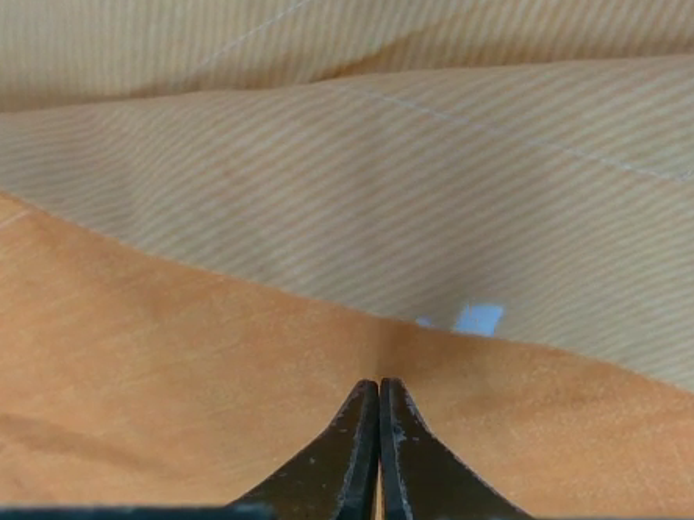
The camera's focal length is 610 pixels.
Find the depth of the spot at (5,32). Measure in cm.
14.7 centimetres
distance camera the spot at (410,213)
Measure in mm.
119 millimetres
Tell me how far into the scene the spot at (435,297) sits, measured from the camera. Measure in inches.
4.9 inches
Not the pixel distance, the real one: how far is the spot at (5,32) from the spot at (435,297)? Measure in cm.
11.4 centimetres
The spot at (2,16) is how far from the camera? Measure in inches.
5.7 inches
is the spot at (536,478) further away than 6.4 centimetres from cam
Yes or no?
yes
